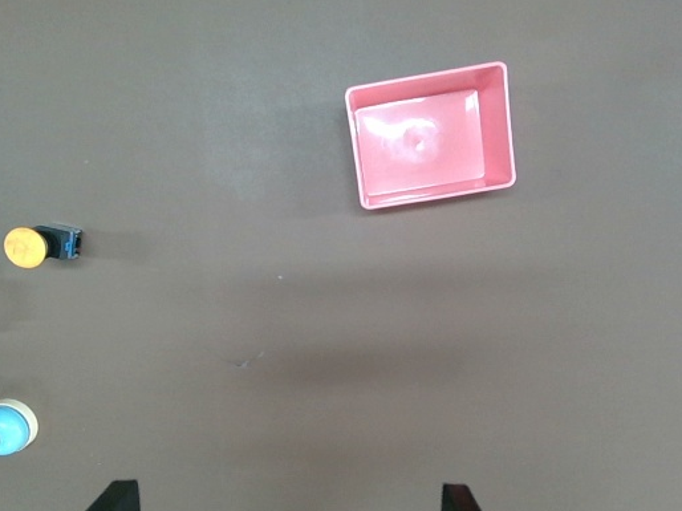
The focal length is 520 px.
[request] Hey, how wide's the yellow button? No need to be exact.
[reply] 4 cm
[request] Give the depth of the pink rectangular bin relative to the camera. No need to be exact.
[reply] 53 cm
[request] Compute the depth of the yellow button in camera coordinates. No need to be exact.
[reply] 48 cm
